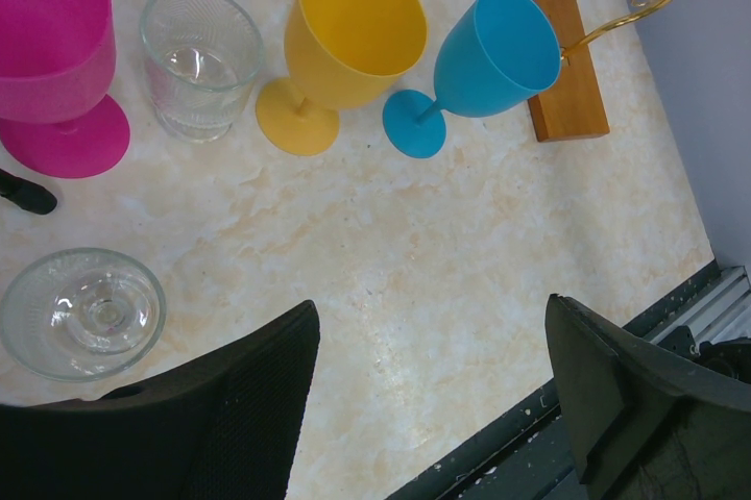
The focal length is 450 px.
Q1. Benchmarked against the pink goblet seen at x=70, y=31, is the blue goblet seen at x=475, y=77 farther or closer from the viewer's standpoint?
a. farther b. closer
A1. a

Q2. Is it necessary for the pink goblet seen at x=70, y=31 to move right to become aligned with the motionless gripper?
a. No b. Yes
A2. b

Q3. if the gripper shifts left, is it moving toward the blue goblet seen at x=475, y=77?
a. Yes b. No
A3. b

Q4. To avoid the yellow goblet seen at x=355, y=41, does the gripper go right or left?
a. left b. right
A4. b

